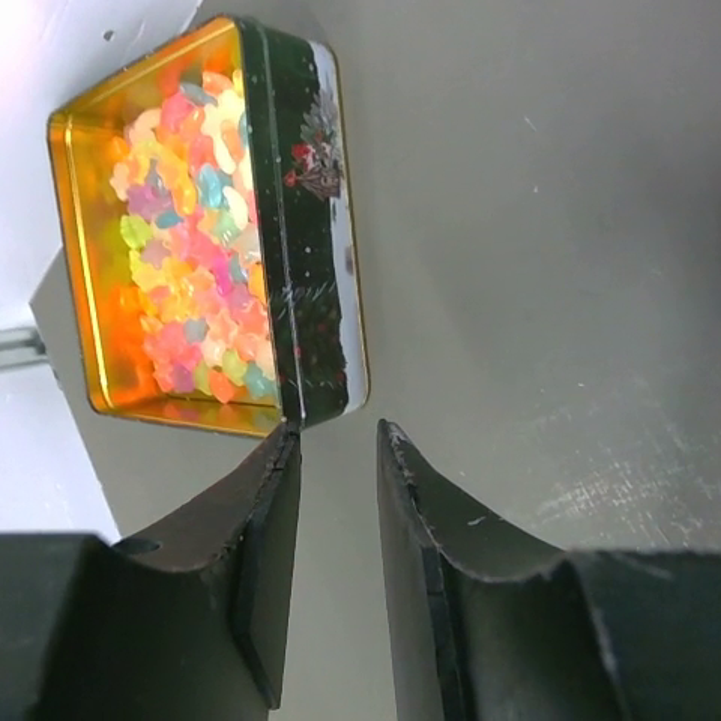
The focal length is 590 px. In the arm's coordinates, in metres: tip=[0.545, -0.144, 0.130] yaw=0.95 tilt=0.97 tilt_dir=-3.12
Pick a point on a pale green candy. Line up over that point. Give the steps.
Pale green candy: at (135, 229)
Going straight down, the gripper lands at: (518, 379)
Gap right in the picture ≈ -0.231 m
Gap up in the picture ≈ 0.068 m
Picture right, in the arm's axes = (cos(yaw), sin(yaw)) = (cos(0.95), sin(0.95)) = (0.582, 0.813)
Picture up, in the arm's axes = (-sin(yaw), cos(yaw)) = (-0.813, 0.582)
Move = gap right × picture right + gap up × picture up = -0.231 × (0.582, 0.813) + 0.068 × (-0.813, 0.582) = (-0.190, -0.148) m
Goal = tip + move = (0.545, -0.144) + (-0.190, -0.148) = (0.355, -0.292) m
Distance to move = √((-0.190)² + (-0.148)²) = 0.241 m
Lined up to begin with (within 0.02 m)? 0.241 ≥ 0.02, so no
